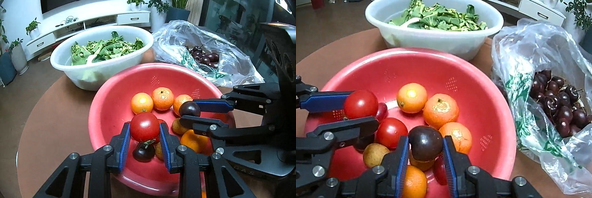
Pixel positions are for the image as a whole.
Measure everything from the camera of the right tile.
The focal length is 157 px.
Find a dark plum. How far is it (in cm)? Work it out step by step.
Position in the image: (425, 142)
Opposite edges: (425, 126), (425, 161)
Apparent span = 161 - 126 = 35 px
Real span ≈ 2.7 cm
Distance = focal length × real span / apparent span = 157 × 2.7 / 35 = 12.1 cm
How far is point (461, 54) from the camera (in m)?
0.202
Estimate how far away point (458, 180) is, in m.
0.073
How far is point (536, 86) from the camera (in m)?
0.181
